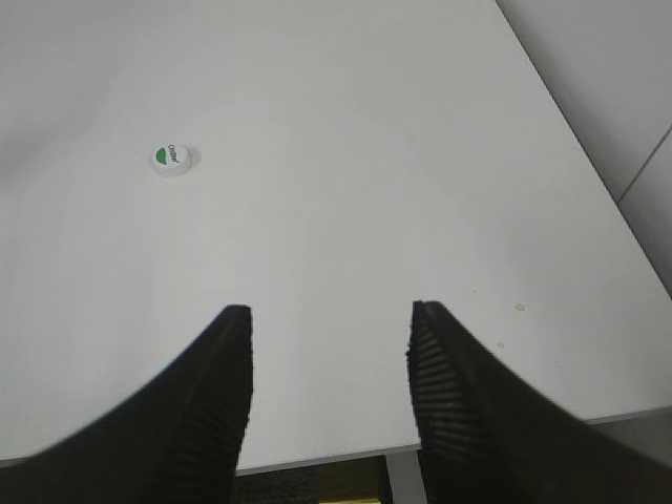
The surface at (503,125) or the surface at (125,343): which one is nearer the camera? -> the surface at (125,343)
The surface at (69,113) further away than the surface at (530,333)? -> yes
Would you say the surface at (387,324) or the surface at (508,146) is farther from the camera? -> the surface at (508,146)
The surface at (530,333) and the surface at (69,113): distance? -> 44.5 centimeters
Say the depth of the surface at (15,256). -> 39.4 centimeters
